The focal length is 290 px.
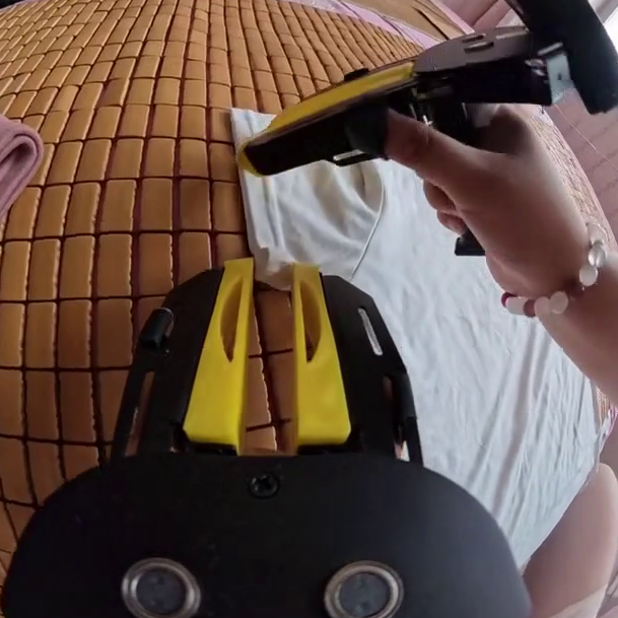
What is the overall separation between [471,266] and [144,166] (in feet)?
1.054

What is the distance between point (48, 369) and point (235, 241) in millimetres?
149

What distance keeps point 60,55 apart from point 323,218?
14.10 inches

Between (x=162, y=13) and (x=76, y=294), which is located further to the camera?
(x=162, y=13)

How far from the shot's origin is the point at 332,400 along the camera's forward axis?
7.4 centimetres

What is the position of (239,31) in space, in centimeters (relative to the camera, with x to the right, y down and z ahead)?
(-8.3, -36.7, 25.7)

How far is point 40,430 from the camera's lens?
0.373 feet

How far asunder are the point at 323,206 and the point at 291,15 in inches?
16.57

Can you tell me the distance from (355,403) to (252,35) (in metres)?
0.441

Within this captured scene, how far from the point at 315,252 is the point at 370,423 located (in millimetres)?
154

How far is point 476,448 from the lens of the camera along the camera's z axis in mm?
228

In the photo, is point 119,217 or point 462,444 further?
point 462,444

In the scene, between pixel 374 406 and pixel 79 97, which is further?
pixel 79 97

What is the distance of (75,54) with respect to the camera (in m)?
0.159

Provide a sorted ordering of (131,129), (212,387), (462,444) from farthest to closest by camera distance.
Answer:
(462,444) > (131,129) > (212,387)

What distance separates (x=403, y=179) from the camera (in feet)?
0.894

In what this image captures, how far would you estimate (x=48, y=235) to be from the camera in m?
0.135

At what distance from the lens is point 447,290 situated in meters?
0.256

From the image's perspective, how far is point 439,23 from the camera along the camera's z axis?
68.0 centimetres

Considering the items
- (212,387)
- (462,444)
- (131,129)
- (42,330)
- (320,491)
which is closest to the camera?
(320,491)

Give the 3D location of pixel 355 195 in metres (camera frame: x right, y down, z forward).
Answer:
(0.042, -0.096, 0.232)

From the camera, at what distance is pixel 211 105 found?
0.206 m

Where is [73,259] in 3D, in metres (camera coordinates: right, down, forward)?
(-0.149, -0.026, 0.141)
